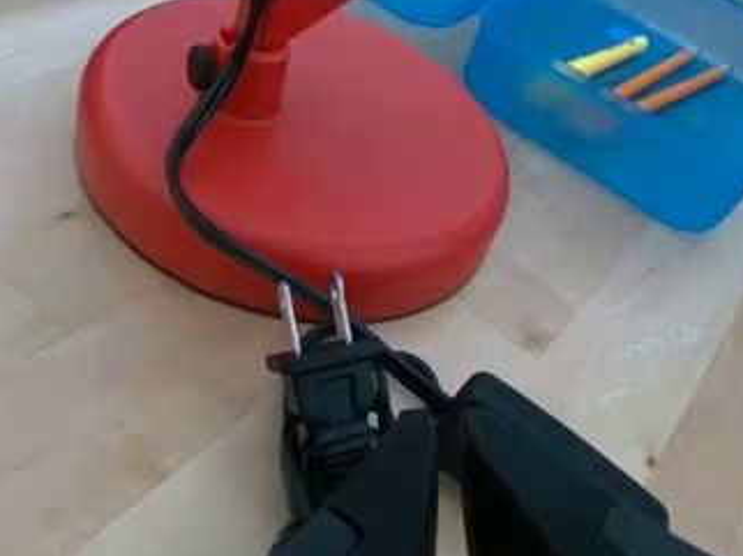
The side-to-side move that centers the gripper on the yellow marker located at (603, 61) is 110 mm right.
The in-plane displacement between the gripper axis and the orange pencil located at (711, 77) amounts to 181 mm right and 32 mm up.
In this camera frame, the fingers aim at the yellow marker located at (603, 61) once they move up.
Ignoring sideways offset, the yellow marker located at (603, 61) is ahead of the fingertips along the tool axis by 313 mm.
